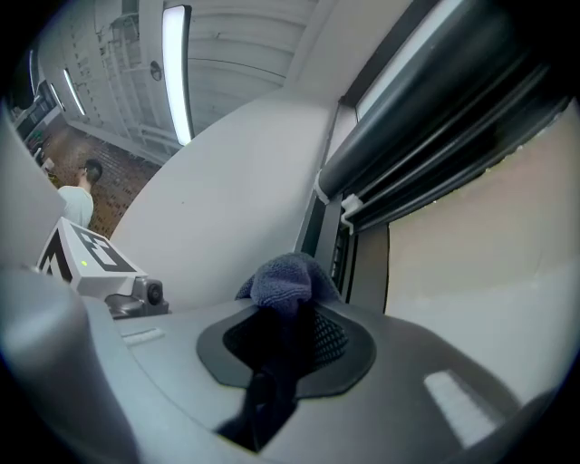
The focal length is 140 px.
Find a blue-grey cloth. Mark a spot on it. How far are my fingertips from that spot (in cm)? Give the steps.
Where the fingertips would meet: pixel (282, 293), depth ~ 10.7 cm
Blue-grey cloth: pixel (291, 279), depth ~ 8.5 cm
Forward = object depth - fingertip depth = 8.5 - 10.7 = -2.2 cm
Right of the fingertips ~ 0.7 cm
Down from the fingertips ~ -2.0 cm
Straight-line distance = sqrt(forward**2 + right**2 + down**2) = sqrt((-2.2)**2 + 0.7**2 + (-2.0)**2) = 3.1 cm
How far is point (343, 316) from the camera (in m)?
0.067
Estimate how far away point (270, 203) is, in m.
0.223
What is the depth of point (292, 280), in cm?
8.5
